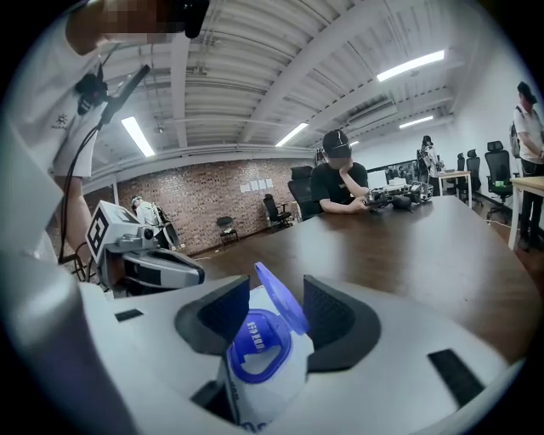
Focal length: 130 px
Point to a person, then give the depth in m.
<341, 183>, 0.87 m
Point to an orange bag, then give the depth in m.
I don't see any orange bag in this image.
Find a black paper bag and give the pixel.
I don't see any black paper bag in this image.
